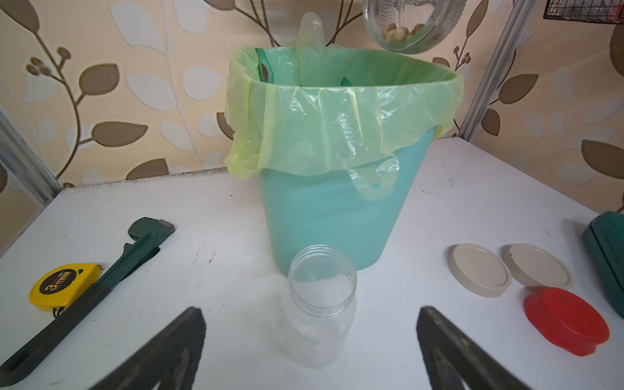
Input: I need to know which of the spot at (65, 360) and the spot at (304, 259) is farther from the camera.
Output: The spot at (65, 360)
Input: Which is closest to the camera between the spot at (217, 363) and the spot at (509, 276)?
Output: The spot at (217, 363)
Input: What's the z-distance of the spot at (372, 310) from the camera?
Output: 29.7 cm
